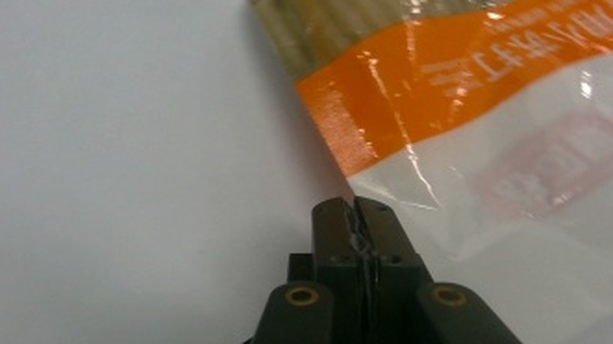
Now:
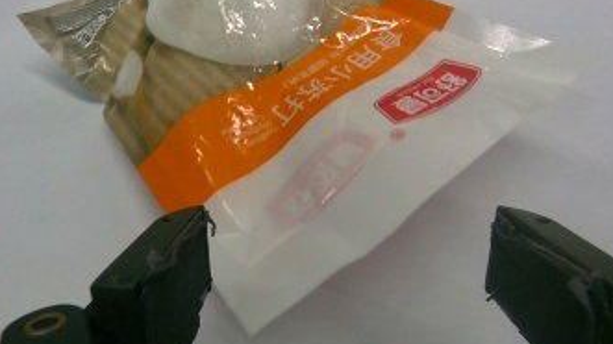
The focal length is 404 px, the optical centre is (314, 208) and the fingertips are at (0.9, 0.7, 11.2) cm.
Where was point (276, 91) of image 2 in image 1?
[478, 34]
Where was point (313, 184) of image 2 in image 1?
[544, 171]
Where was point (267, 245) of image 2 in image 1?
[479, 235]
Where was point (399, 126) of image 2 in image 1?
out of view
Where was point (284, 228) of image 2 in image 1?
[499, 218]
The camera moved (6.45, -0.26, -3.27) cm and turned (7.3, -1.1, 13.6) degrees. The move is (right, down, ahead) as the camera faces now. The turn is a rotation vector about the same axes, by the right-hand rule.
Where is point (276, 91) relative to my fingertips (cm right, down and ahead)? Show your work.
In image 1: (478, 34)
Lens distortion: small
Without the rotation = (478, 34) rotated by (-7.3, 1.1, -13.6) degrees = (441, 58)
Disparity in x = 441 - 276 = 165 px
Pixels from centre = 441 - 314 = 127 px
Depth = (focal length * move right - pixels from centre * move ahead) / disparity = (404 * 6.45 - 127 * (-3.27)) / 165 = (2605.8 - (-415.29)) / 165 = 3021.09 / 165 = 18.3 cm
Right of the camera = (x - centre x) * depth / focal length = (276 - 314) * 18.3 / 404 = -1.7 cm
Down from the camera = (y - centre y) * depth / focal length = (91 - 208) * 18.3 / 404 = -5.3 cm
Offset = (right, down, depth) - fingertips = (-1.7, -5.3, 18.3) - (0.9, 0.7, 11.2) = (-2.6, -6.0, 7.1) cm
Would closing now pinch that exact spot? no
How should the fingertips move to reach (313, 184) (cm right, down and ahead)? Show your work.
In image 1: (544, 171)
Lens distortion: small
Without the rotation = (544, 171) rotated by (-7.3, 1.1, -13.6) degrees = (542, 168)
Disparity in x = 542 - 313 = 229 px
Pixels from centre = 542 - 314 = 228 px
Depth = (focal length * move right - pixels from centre * move ahead) / disparity = (404 * 6.45 - 228 * (-3.27)) / 229 = (2605.8 - (-745.56)) / 229 = 3351.36 / 229 = 14.6 cm
Right of the camera = (x - centre x) * depth / focal length = (313 - 314) * 14.6 / 404 = 0.0 cm
Down from the camera = (y - centre y) * depth / focal length = (184 - 208) * 14.6 / 404 = -0.9 cm
Offset = (right, down, depth) - fingertips = (0.0, -0.9, 14.6) - (0.9, 0.7, 11.2) = (-0.9, -1.6, 3.4) cm
Would closing now pinch that exact spot? no
